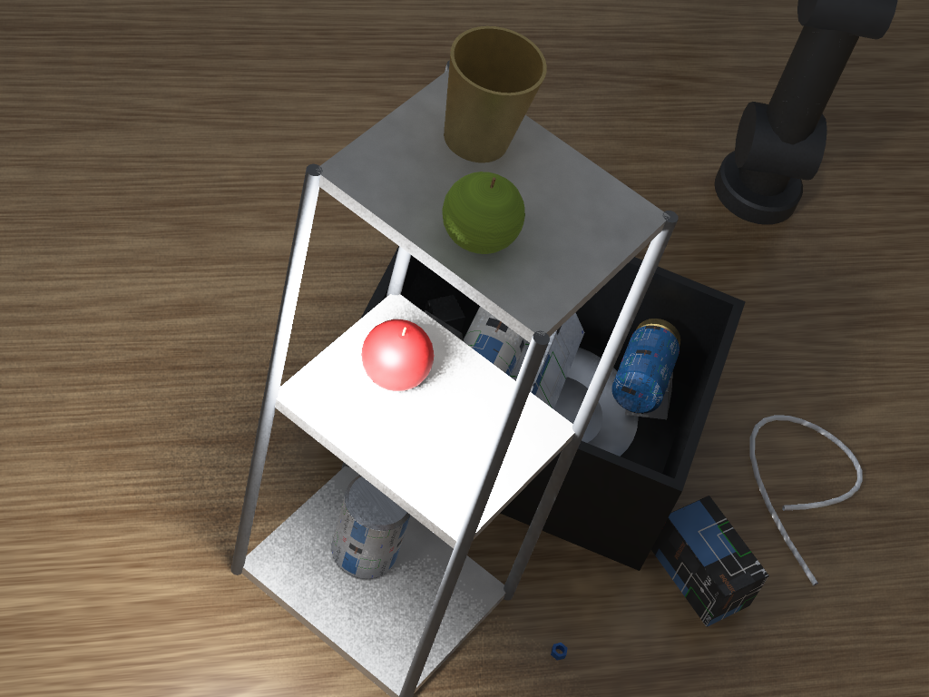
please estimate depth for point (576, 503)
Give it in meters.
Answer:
~2.02 m
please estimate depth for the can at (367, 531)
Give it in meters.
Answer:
~1.90 m
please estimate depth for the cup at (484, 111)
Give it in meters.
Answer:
~1.45 m
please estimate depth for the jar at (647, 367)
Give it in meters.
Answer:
~2.07 m
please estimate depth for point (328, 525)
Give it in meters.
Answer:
~2.01 m
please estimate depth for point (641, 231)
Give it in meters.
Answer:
~1.50 m
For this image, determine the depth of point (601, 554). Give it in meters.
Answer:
~2.08 m
